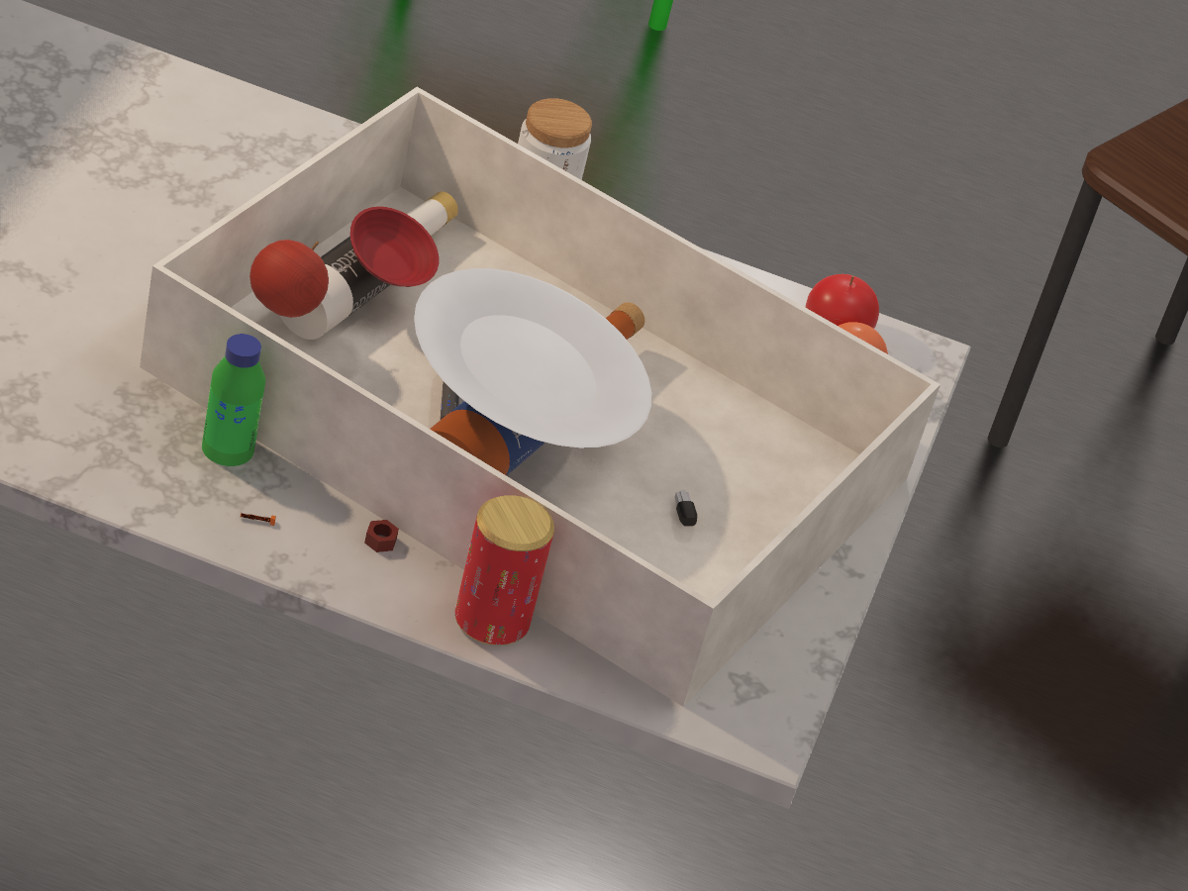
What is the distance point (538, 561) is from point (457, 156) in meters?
0.584

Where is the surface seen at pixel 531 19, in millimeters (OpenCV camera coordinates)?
(-93, -630, 4581)

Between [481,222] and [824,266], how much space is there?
51.04 inches

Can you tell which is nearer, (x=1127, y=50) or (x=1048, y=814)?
(x=1048, y=814)

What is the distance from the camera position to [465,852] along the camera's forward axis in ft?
11.066

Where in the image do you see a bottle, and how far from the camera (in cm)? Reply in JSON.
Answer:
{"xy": [235, 403], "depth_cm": 269.8}

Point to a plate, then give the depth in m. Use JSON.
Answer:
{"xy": [533, 357], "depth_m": 2.794}

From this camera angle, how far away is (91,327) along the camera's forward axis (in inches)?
112.19

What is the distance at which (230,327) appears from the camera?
2.725 meters

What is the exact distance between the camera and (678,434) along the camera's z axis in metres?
2.893

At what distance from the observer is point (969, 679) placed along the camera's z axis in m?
3.725

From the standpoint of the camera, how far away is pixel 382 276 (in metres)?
2.869

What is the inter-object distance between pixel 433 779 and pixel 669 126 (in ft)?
4.384

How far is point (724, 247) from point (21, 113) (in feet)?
4.637

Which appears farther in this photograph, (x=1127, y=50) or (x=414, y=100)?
(x=1127, y=50)

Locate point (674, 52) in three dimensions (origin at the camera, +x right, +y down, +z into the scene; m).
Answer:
(0.120, -0.581, 4.589)

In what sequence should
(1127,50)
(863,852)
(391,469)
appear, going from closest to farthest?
(391,469)
(863,852)
(1127,50)

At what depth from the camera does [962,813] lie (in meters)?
3.560

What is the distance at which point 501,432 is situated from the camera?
274.2 cm
